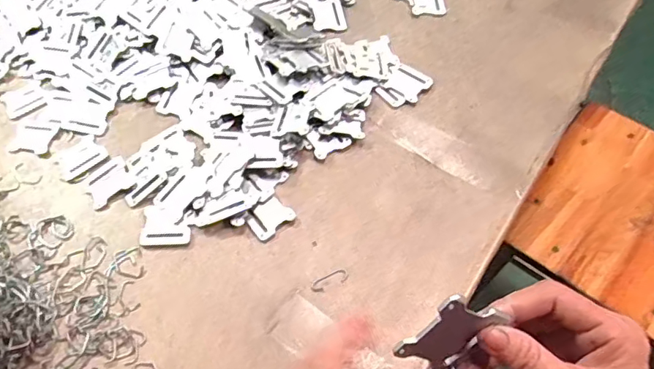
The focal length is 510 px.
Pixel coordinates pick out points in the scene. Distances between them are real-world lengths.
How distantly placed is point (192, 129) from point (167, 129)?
0.098 ft

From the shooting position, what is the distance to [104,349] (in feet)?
1.476

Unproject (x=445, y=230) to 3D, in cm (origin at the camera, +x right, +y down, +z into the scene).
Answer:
(11.8, 4.6, 51.8)

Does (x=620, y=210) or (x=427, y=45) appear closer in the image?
(x=427, y=45)

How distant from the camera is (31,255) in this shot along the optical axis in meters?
0.493

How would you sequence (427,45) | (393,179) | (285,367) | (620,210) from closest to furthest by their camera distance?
(285,367), (393,179), (427,45), (620,210)

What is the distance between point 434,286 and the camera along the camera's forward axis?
48.9 cm

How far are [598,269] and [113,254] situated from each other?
1.933ft

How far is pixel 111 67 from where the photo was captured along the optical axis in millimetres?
611

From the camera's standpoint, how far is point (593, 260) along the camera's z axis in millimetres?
679

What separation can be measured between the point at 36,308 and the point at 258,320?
0.211 metres

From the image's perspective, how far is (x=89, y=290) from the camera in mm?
478

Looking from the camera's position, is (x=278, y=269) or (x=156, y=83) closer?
(x=278, y=269)

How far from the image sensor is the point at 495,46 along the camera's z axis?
64.2cm

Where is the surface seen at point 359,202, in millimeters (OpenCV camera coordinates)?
(33, 19, 536)

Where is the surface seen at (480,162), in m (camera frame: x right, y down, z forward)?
(0.164, -0.024, 0.557)

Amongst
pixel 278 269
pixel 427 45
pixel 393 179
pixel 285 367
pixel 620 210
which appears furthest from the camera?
pixel 620 210

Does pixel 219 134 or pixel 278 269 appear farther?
pixel 219 134

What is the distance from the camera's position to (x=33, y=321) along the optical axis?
45.4 cm

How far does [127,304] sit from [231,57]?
313mm

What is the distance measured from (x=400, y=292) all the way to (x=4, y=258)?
0.395m

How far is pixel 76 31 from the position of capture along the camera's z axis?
0.628 m

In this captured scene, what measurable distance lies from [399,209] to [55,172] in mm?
380
